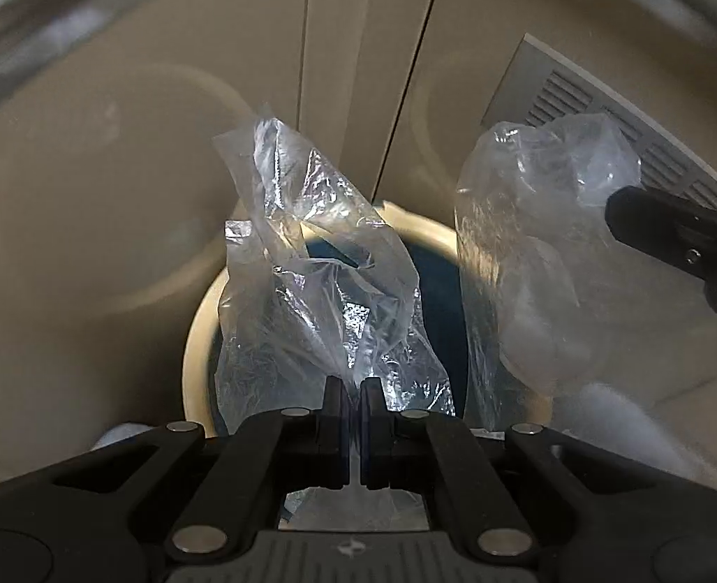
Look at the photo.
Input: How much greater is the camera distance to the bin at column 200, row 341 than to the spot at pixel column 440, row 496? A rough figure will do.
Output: About 29 cm.
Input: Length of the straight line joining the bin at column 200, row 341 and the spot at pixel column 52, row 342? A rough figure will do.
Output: About 13 cm.
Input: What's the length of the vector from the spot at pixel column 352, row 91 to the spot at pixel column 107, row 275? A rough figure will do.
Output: About 24 cm.
